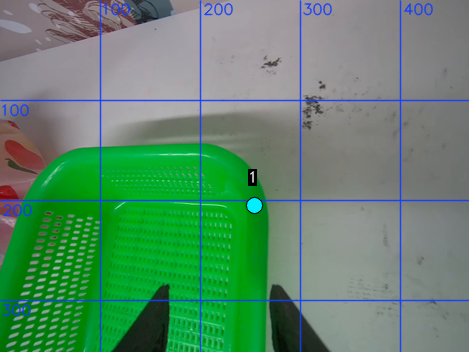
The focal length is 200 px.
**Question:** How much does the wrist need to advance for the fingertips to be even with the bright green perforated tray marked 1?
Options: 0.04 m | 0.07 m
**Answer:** 0.07 m

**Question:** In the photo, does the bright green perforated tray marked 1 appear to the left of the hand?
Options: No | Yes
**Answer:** No

